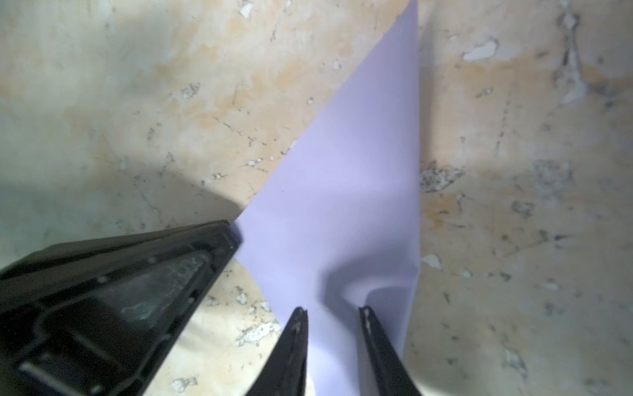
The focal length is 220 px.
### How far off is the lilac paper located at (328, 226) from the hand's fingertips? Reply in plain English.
Around 0.037 m, I'd say.

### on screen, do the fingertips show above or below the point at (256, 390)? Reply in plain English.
In the frame, the fingertips are above the point at (256, 390).

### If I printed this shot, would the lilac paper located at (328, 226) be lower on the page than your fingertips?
No.

